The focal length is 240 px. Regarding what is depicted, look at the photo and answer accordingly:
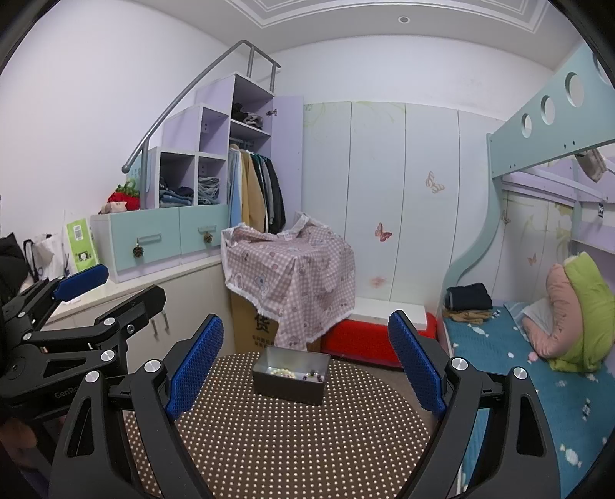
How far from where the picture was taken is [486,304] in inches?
44.75

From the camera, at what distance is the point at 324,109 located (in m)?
1.584

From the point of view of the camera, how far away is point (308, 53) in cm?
150.8

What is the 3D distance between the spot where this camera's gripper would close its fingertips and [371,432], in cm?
36.2

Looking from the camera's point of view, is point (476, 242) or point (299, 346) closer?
point (299, 346)

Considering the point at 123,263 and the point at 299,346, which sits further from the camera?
the point at 299,346

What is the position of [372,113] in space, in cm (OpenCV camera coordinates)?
(50.8, -104.0, 145.5)

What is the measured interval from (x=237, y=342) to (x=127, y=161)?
1.194m

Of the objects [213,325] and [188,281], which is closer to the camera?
[213,325]

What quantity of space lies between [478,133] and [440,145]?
0.333m

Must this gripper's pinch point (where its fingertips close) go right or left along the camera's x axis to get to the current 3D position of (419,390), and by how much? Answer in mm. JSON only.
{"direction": "right", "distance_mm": 47}

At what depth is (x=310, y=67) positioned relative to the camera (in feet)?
5.044

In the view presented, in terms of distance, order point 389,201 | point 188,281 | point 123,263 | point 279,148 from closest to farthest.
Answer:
point 123,263
point 188,281
point 389,201
point 279,148

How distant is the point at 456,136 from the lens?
1.244m

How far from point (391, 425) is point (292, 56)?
8.017 feet

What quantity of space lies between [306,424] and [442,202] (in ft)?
5.130

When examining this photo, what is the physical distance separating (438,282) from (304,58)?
2.138m

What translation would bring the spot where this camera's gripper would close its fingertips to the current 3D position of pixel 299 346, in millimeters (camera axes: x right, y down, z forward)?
(-15, 399, 947)

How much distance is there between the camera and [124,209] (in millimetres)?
811

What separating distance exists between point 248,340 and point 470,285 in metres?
1.487

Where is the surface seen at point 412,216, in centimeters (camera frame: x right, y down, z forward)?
(75.9, -27.2, 150.7)

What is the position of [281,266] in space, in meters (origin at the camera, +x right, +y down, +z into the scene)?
(-0.096, 0.052, 1.083)

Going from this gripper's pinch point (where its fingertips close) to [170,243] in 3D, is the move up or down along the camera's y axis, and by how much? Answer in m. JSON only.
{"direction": "up", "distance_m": 0.093}

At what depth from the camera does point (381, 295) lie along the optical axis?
1704 mm

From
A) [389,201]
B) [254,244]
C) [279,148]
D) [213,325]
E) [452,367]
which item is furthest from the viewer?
[279,148]

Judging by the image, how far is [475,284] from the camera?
1.295 meters

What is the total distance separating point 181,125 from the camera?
43.62 inches
